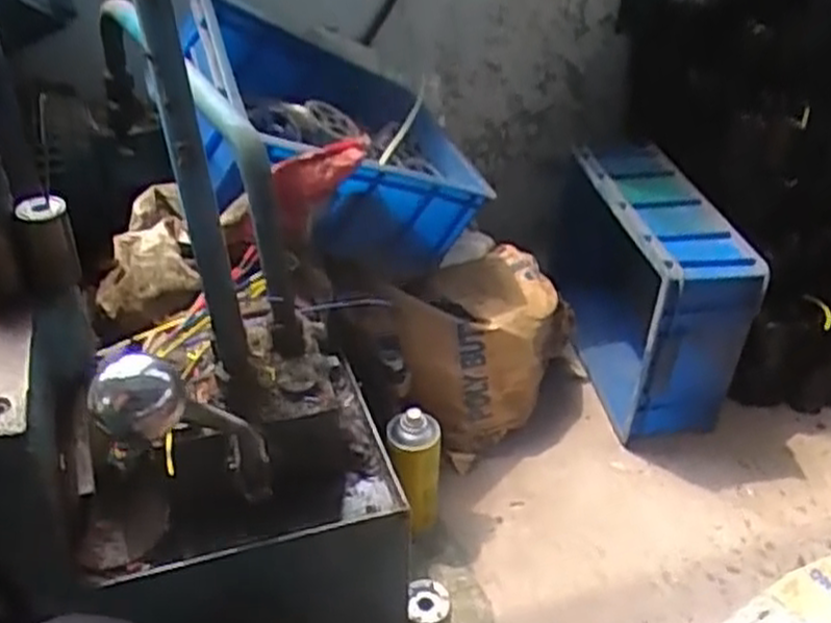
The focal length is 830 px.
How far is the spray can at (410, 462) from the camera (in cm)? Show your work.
Endpoints: (409, 408), (427, 529)
True size ≈ 15.2 cm
Size in pixels = sqrt((427 - 409)^2 + (529 - 408)^2) = 122 px
Distance from the camera = focal length * true size / size in pixels = 830 * 15.2 / 122 = 103.4 cm
